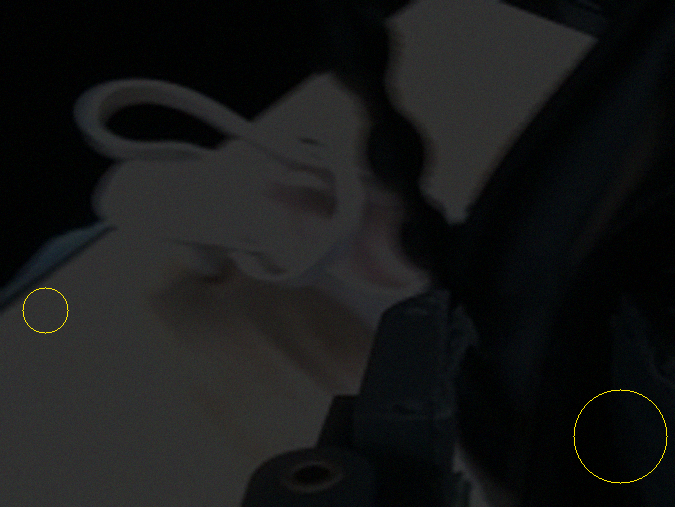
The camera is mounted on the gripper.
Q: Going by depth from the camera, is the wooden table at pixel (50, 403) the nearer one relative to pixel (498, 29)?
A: yes
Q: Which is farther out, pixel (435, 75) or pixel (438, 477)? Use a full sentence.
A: Between pixel (435, 75) and pixel (438, 477), the object deeper in the scene is pixel (435, 75).
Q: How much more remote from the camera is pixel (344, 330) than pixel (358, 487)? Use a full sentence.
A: The depth of pixel (344, 330) exceeds that of pixel (358, 487) by 11.8 inches.
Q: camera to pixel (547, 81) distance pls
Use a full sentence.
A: The camera sees pixel (547, 81) at a depth of 17.4 inches.
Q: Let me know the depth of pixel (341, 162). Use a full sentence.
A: Pixel (341, 162) sits 13.8 inches from the camera.
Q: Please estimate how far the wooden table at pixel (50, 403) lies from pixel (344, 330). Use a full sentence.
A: The 3D distance between the wooden table at pixel (50, 403) and pixel (344, 330) comes to 6.0 inches.
